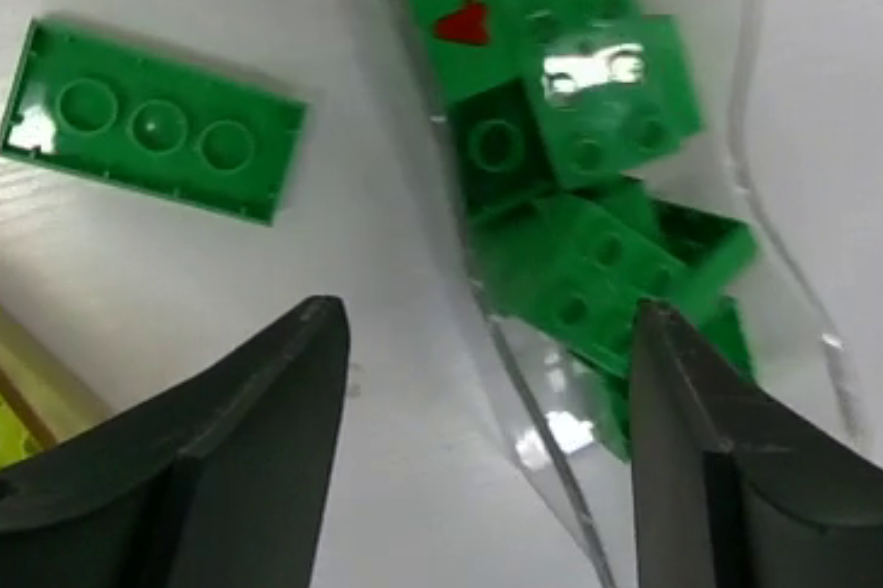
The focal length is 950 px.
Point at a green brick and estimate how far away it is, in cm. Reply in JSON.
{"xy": [100, 110], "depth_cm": 22.2}
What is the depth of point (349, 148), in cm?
25.0
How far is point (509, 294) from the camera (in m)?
0.236
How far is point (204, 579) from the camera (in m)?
0.086
